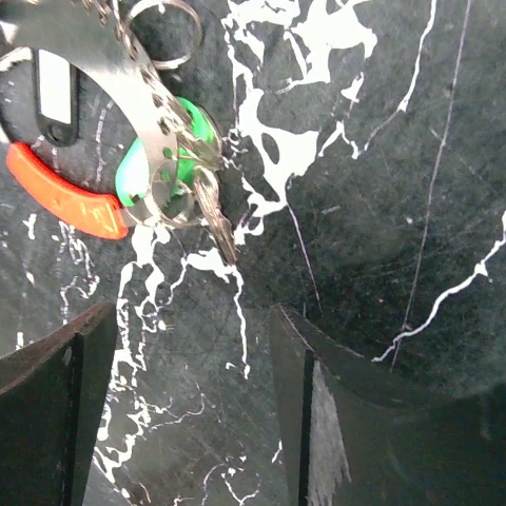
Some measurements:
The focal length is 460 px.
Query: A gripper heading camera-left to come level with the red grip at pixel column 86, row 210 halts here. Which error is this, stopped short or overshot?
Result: Stopped short.
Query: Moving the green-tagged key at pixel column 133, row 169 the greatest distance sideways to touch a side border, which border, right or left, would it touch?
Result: Right.
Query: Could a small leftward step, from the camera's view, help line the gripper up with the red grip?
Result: Yes.
